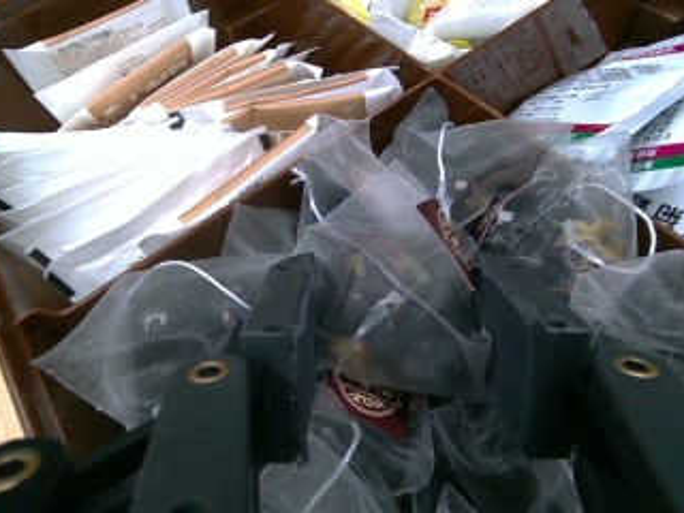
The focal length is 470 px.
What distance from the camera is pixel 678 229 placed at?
0.120m

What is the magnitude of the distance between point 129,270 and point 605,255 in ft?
0.352

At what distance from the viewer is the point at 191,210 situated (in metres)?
0.120

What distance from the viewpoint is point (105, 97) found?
169mm

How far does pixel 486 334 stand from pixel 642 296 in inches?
1.53

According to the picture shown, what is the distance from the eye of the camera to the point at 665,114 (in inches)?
4.83

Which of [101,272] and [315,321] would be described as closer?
[315,321]

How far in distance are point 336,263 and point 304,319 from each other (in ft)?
0.055

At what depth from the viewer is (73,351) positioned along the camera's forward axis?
9.4 cm

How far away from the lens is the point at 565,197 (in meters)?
0.104

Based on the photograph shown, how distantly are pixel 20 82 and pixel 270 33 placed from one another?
9.5 cm

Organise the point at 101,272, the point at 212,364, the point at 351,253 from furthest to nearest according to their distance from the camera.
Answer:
the point at 101,272 → the point at 351,253 → the point at 212,364

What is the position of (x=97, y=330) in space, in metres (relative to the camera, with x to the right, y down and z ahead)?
(-0.051, 0.015, 0.099)

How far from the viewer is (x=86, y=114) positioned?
167 millimetres

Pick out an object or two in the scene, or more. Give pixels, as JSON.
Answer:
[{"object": "clear mesh tea bag", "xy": [385, 278]}]

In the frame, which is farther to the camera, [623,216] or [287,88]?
[287,88]

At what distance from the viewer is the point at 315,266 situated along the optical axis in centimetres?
9.0

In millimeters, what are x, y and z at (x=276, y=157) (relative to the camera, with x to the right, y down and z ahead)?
(-17, -27, 125)
